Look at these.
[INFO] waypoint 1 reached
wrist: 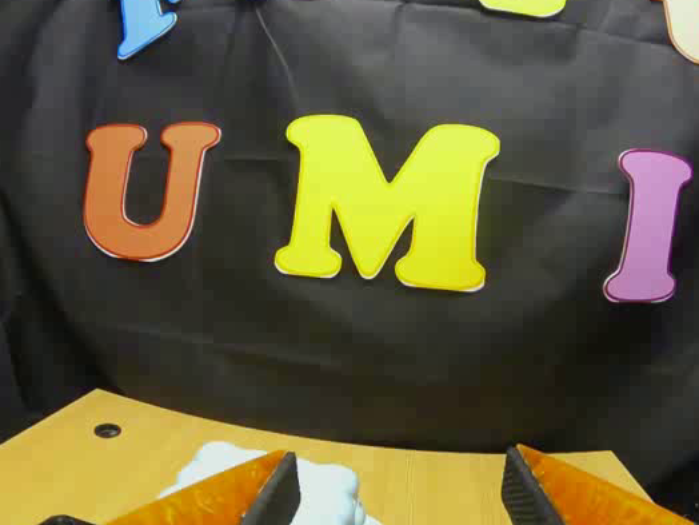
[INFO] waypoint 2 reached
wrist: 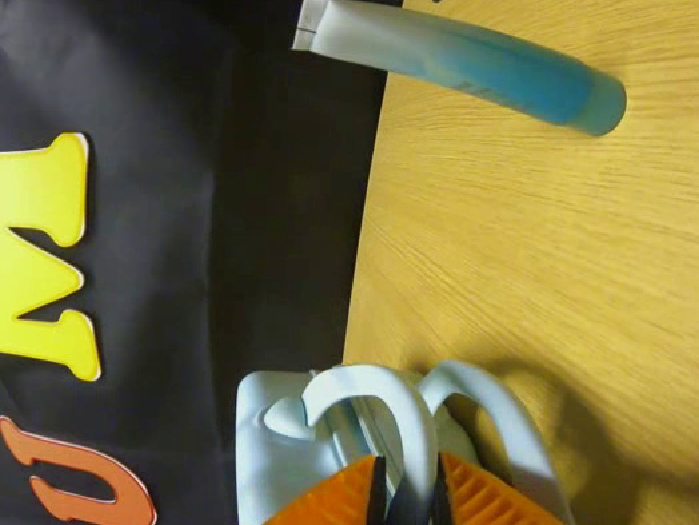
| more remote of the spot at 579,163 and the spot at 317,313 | spot at 317,313 |
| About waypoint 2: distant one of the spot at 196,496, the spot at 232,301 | spot at 196,496 |
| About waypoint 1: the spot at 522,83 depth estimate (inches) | 22.4 |
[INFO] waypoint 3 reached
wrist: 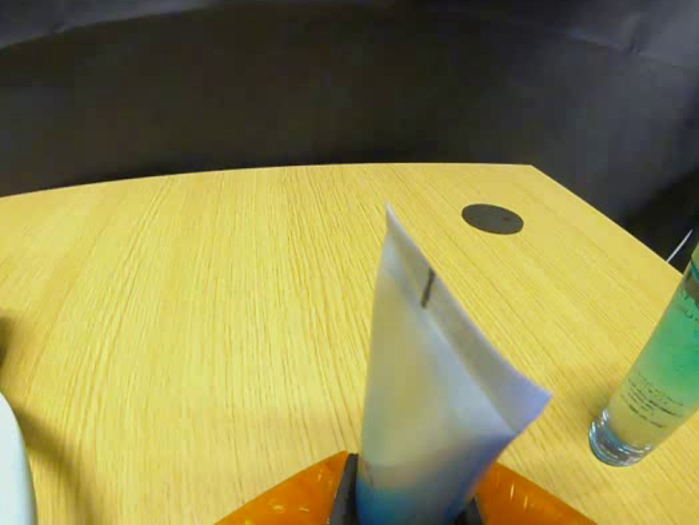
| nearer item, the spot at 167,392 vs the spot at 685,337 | spot at 685,337 |
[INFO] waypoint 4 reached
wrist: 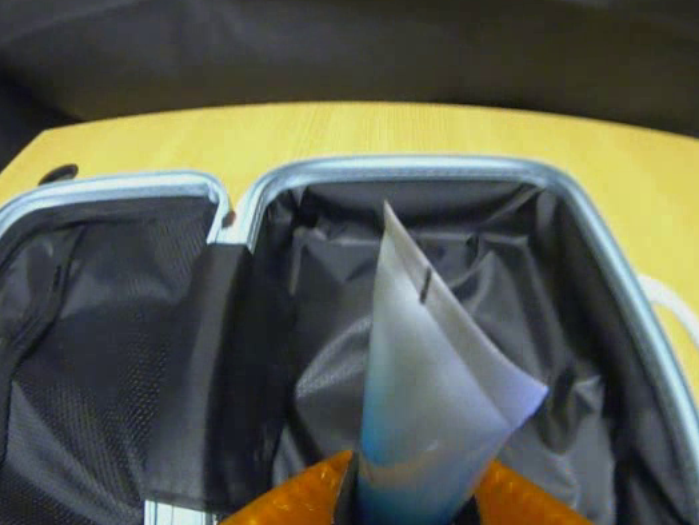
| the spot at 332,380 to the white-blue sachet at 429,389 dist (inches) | 6.3 |
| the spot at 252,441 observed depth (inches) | 6.8 |
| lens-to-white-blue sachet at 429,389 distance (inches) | 3.0 |
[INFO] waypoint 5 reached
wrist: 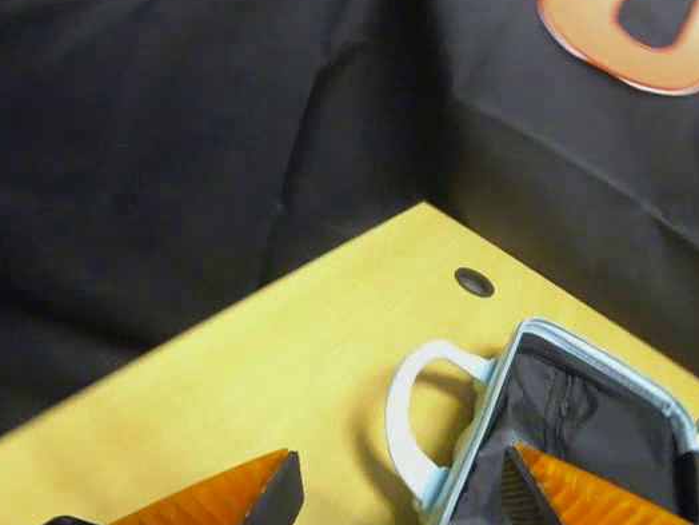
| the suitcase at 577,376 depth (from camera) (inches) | 12.4 |
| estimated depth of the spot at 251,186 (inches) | 22.8 |
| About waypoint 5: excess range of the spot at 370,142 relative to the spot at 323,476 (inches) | 14.8 |
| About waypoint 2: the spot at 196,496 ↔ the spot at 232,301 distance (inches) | 15.3 |
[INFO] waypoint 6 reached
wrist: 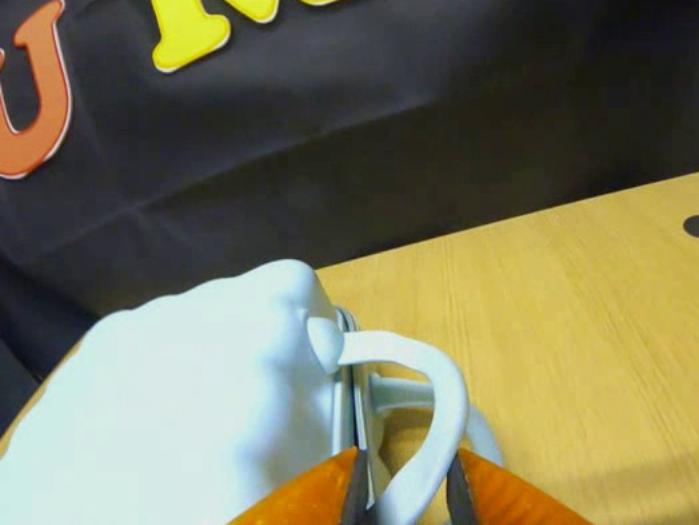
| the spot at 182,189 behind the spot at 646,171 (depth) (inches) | 3.8 |
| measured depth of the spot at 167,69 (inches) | 16.1 |
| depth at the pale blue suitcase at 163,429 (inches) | 5.8 |
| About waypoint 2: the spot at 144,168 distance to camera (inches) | 16.3 |
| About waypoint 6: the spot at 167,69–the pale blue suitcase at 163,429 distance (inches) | 17.2 |
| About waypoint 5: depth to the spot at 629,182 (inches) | 17.3 |
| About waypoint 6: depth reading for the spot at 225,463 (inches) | 5.0 |
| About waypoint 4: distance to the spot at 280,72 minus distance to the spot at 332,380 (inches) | 7.7 |
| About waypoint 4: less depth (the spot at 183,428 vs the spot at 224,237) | spot at 183,428 |
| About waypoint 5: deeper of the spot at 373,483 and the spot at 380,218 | spot at 380,218 |
